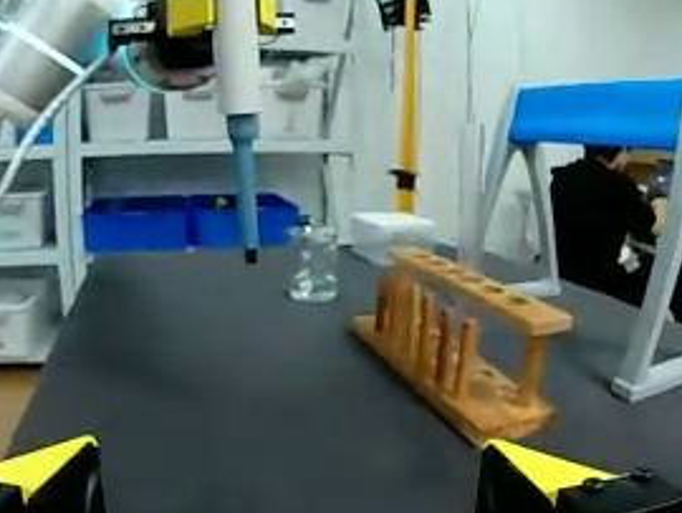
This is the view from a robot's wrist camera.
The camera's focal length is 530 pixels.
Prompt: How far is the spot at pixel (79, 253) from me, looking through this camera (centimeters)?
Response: About 191.9 centimeters.

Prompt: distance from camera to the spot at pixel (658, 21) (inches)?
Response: About 129.5 inches.

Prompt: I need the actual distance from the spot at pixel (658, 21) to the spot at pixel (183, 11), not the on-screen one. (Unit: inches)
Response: About 168.8 inches.

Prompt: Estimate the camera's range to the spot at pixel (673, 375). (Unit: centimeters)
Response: About 39.6 centimeters.

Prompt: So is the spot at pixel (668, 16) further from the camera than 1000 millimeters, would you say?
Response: Yes.

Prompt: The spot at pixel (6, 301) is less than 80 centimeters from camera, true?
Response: No.

